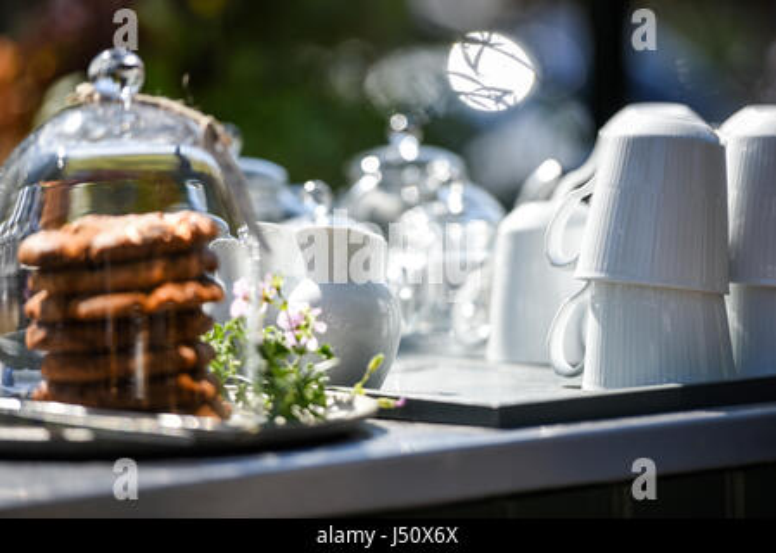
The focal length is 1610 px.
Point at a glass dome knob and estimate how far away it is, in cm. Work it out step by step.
Position in the image: (116, 73)
Edge pixels: (89, 68), (144, 78)
Span in pixels = √((144 - 89)² + (78 - 68)²) = 56 px
Actual span ≈ 2.8 cm
Distance = focal length × actual span / span in pixels = 1610 × 2.8 / 56 = 80.5 cm
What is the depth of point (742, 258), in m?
0.850
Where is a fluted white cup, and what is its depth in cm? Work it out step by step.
Position in the image: (643, 336)
Edge pixels: (550, 334), (730, 339)
Span in pixels = √((730 - 550)² + (339 - 334)²) = 180 px
Actual span ≈ 9.3 cm
Distance = focal length × actual span / span in pixels = 1610 × 9.3 / 180 = 83.2 cm
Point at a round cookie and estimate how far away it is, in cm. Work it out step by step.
Position in the image: (116, 239)
Edge pixels: (19, 251), (216, 225)
Span in pixels = √((216 - 19)² + (251 - 225)²) = 199 px
Actual span ≈ 8.7 cm
Distance = focal length × actual span / span in pixels = 1610 × 8.7 / 199 = 70.4 cm
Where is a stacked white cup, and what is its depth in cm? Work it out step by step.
Position in the image: (650, 254)
Edge pixels: (640, 382), (657, 106)
Span in pixels = √((657 - 640)² + (382 - 106)²) = 277 px
Actual span ≈ 14.2 cm
Distance = focal length × actual span / span in pixels = 1610 × 14.2 / 277 = 82.5 cm
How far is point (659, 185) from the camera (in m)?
0.820
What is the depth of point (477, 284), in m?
1.111
